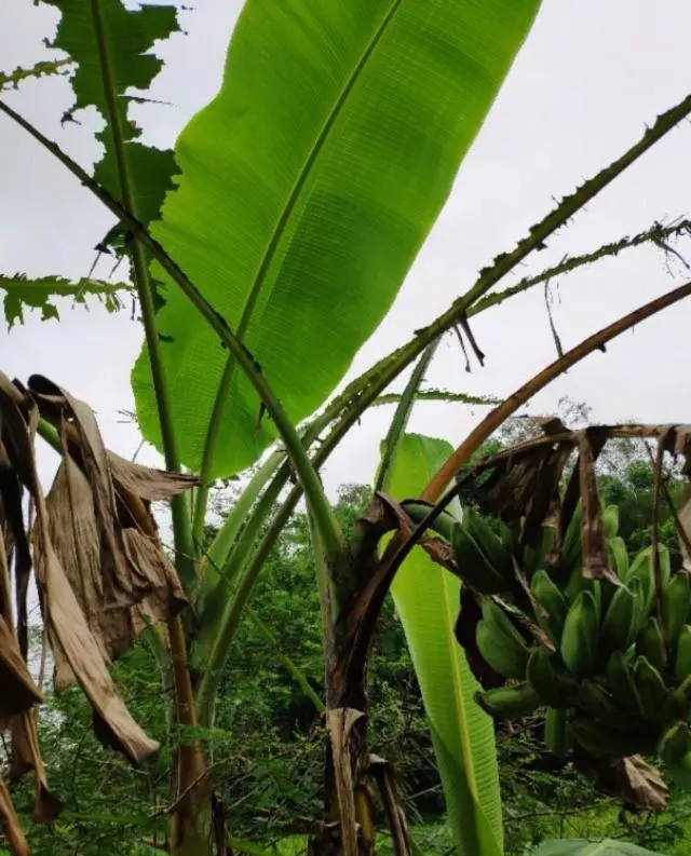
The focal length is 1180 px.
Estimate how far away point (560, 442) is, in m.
2.008
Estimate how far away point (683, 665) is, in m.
1.856
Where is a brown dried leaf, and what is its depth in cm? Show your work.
Location: (107, 529)
Opposite edges: (49, 380), (131, 646)
Span in pixels = sqrt((131 - 49)**2 + (646 - 380)**2) = 278 px
Physical span ~ 44.8 cm
Depth = focal length * physical span / span in pixels = 1180 * 44.8 / 278 = 190.2 cm
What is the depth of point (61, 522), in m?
1.840
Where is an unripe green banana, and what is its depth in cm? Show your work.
Location: (581, 636)
Opposite edges: (579, 678), (583, 592)
Span in pixels = sqrt((583 - 579)**2 + (678 - 592)**2) = 86 px
Physical span ~ 13.5 cm
Depth = focal length * physical span / span in pixels = 1180 * 13.5 / 86 = 185.2 cm
